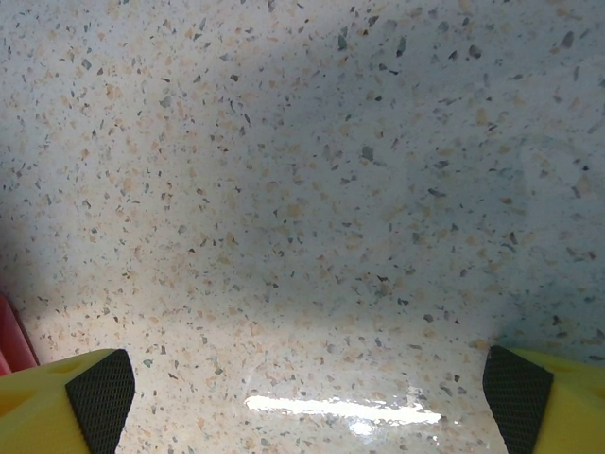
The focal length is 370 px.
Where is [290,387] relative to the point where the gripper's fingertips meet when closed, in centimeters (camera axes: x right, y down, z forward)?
(-0.6, 1.5, 2.4)

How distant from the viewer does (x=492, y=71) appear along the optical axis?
89 millimetres

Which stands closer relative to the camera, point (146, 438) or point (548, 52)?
point (548, 52)

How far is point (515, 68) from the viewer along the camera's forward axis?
3.41 inches

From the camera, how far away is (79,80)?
0.453ft

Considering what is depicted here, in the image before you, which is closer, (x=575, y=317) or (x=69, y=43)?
(x=575, y=317)

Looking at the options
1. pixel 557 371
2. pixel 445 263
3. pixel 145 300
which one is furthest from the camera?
pixel 145 300

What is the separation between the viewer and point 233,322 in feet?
0.402

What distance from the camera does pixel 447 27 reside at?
0.091 m

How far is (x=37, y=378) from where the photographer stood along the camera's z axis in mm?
74

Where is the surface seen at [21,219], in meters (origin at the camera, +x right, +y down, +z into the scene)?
(-0.122, -0.005, 0.158)

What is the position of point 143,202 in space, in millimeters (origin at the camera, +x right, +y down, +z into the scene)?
(-58, -10, 132)

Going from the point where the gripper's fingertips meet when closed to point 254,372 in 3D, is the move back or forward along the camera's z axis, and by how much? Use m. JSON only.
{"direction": "forward", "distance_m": 0.028}

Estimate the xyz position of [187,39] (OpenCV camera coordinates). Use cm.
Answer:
(-3.8, -6.2, 11.9)

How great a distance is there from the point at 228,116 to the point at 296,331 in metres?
0.070

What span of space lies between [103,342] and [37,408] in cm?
9.1

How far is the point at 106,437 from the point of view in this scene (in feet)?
0.272

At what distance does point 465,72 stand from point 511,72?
1.0 cm

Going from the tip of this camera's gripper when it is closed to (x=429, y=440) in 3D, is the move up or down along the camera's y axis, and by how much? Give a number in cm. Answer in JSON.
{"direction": "down", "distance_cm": 2.4}

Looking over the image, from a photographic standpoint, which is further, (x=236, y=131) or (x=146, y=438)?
(x=146, y=438)

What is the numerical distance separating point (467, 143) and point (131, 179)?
111 mm

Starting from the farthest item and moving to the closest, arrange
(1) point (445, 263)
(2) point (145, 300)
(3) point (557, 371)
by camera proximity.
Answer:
(2) point (145, 300) > (1) point (445, 263) > (3) point (557, 371)

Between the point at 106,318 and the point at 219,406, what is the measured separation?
0.189ft

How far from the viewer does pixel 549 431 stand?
0.071m

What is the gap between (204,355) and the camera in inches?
5.06

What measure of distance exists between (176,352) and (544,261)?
0.390 ft

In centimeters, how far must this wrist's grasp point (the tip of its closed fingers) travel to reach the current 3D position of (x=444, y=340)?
3.7
